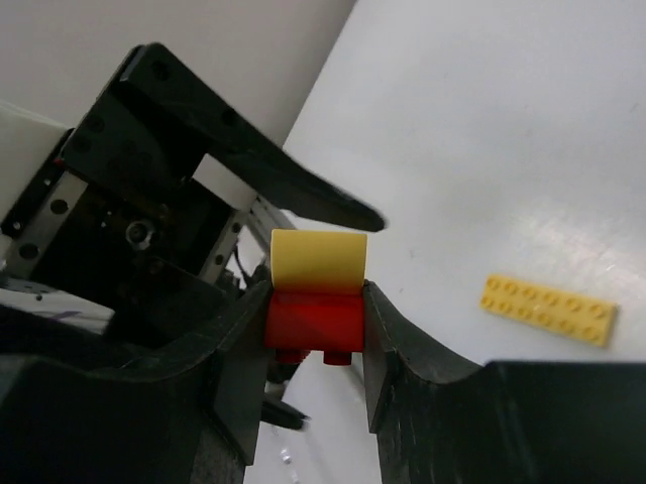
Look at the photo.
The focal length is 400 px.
Now find how far the spot at pixel (258, 240) is from the spot at pixel (509, 92). Use centimeters. Leave out the unit.
Answer:
45.4
depth from camera for the spot at pixel (532, 335)
Use centimeters. Leave out the unit.
Answer:
30.8
Depth ordering question: the spot at pixel (258, 240) in front of the spot at pixel (570, 118) relative to the camera? Return a boolean.
Answer:
false
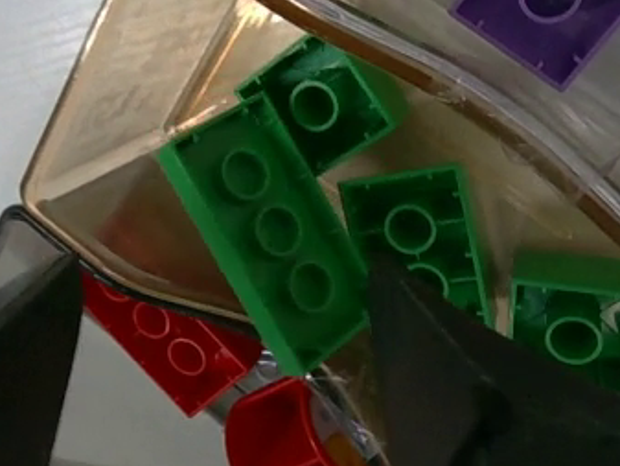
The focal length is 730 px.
Now find how far the spot at pixel (65, 358) is from the spot at pixel (403, 48). Use centimeters. Leave out the unit.
Answer:
9.1
depth from camera for the spot at pixel (438, 11)
Use centimeters. Leave out the unit.
Answer:
18.1
Depth ordering question: the spot at pixel (122, 371) in front of the spot at pixel (65, 358) relative to the camera? Return a boolean.
Answer:
false
